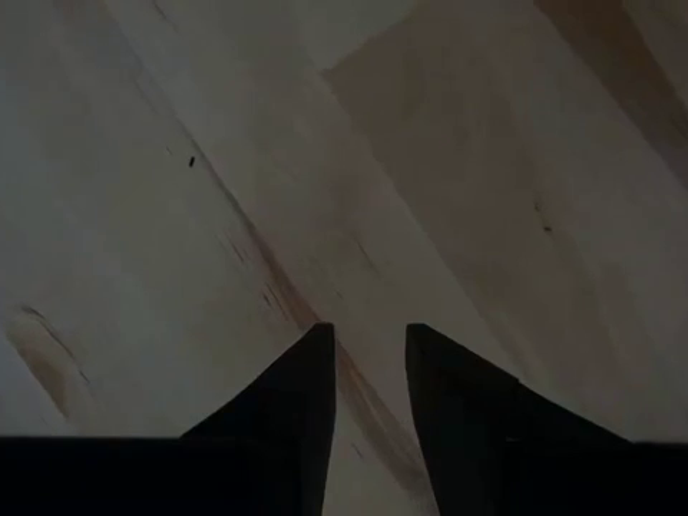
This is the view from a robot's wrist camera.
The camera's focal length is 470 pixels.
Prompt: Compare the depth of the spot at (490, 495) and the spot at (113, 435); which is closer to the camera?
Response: the spot at (490, 495)

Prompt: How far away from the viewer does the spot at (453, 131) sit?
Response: about 0.150 m

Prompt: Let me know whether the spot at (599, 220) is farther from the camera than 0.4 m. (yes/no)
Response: no

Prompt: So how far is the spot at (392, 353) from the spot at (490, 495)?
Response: about 0.090 m

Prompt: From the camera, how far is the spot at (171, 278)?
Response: about 0.151 m

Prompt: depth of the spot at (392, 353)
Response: about 0.153 m

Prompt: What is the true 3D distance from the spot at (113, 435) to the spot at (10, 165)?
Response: about 0.096 m

